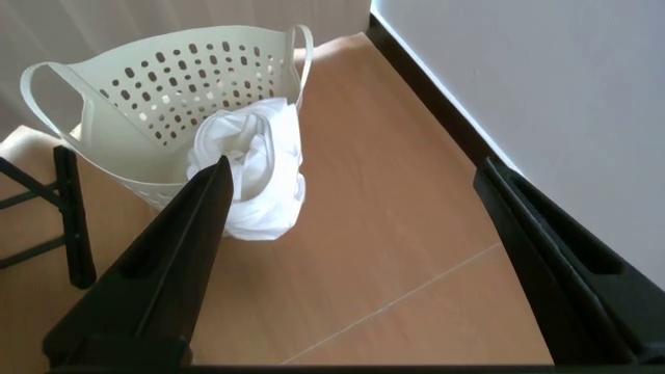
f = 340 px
The distance from the camera to the spot at (157, 63) is 71.3 cm.
The estimated distance from the spot at (162, 194) to the spot at (102, 252) is 39.5 cm.
Between the spot at (416, 20) and the spot at (157, 63), the distance is 70.3 cm.
